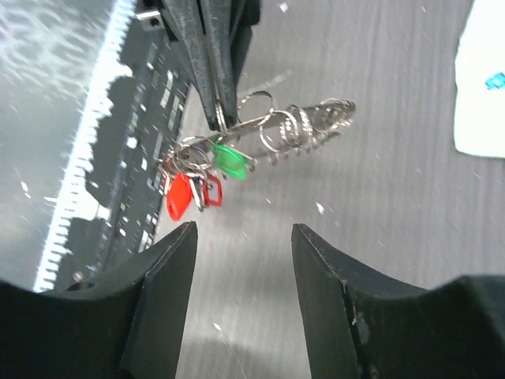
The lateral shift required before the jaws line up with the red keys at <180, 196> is 0.043 meters left.
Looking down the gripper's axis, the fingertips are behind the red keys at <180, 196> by 0.048 meters.
